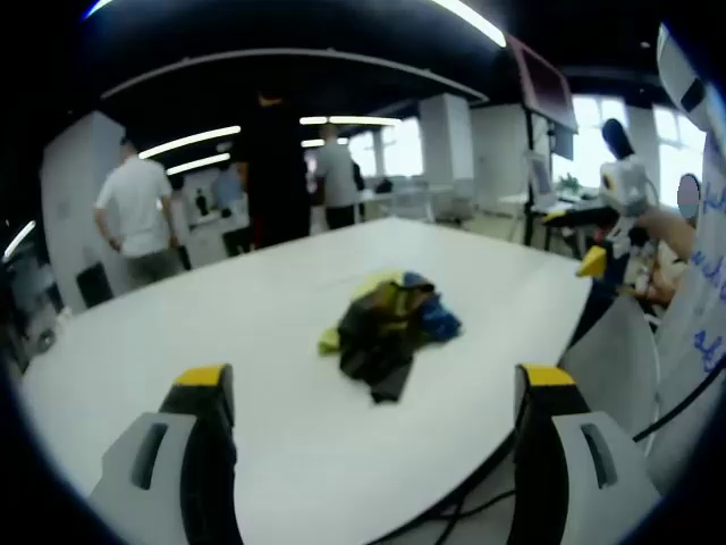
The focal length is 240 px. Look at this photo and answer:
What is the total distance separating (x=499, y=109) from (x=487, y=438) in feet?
17.684

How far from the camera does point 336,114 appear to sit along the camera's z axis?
4.352 metres

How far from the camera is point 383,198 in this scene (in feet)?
9.222

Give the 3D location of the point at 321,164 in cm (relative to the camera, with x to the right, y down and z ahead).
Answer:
(-48.1, -96.7, 208.2)

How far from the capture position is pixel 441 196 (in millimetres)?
3607

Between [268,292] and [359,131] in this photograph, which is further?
[359,131]

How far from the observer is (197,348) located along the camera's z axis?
1.363 feet

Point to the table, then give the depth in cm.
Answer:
(272, 307), 58.3 cm

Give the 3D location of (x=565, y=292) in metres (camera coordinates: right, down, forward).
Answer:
(0.510, 0.065, 0.489)

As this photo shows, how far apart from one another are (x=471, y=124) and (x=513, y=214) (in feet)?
6.906

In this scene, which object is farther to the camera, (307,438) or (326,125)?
(326,125)

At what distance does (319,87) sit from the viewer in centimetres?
314.3

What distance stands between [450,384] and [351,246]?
75.9 cm

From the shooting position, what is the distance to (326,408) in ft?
0.980

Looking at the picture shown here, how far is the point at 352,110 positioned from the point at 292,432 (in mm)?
5392

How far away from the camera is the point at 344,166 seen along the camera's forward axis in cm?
214.1

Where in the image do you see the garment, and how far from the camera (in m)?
[389,326], 0.398 m

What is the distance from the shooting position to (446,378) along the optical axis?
1.090 ft

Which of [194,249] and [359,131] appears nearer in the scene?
[194,249]
